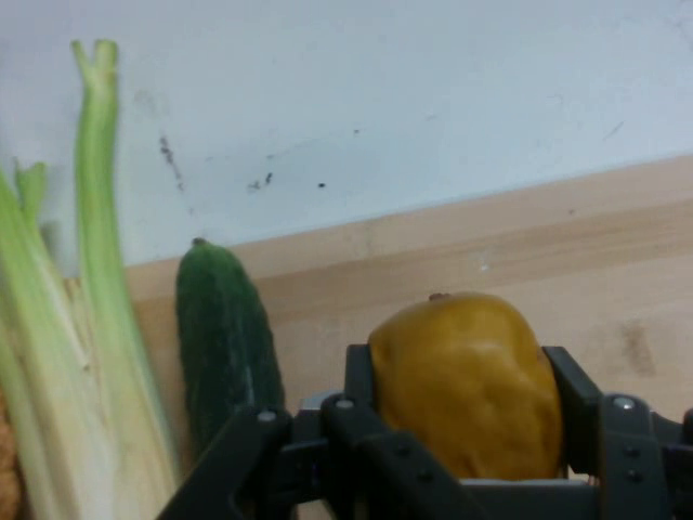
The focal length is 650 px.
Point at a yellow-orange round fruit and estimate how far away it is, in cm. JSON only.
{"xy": [469, 378], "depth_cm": 14.6}
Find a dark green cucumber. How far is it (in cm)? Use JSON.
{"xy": [225, 335], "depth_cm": 26.7}
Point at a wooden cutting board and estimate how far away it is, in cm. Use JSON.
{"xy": [585, 249], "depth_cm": 27.7}
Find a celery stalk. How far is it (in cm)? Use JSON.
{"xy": [96, 324], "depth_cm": 29.3}
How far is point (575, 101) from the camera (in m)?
0.323
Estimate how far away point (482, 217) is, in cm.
29.2
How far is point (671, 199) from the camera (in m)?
0.278
